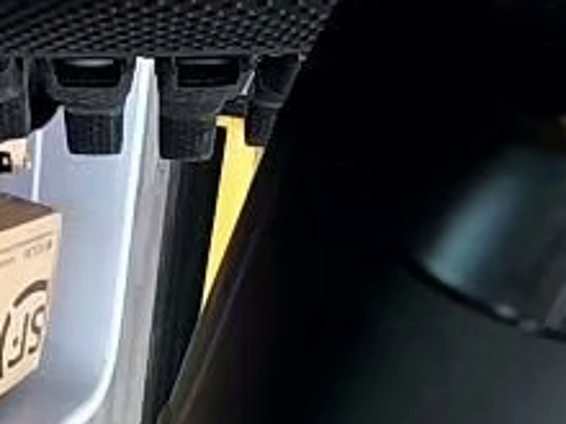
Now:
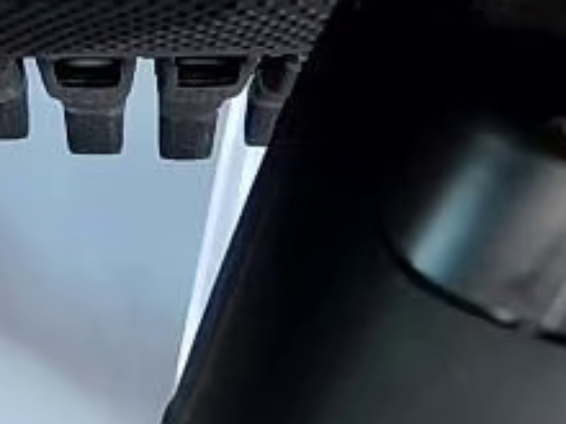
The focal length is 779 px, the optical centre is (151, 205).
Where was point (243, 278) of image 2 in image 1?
on the gripper
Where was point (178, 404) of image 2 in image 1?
on the gripper
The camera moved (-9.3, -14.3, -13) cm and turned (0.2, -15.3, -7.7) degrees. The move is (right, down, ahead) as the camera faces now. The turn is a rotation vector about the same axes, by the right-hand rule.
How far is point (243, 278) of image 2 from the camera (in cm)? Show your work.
Match in image 1: it moves with the camera, so can't triangulate
Depth by eye ≈ 7.9 cm
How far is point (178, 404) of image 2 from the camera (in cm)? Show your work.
Match in image 1: it moves with the camera, so can't triangulate
Depth by eye ≈ 9.0 cm
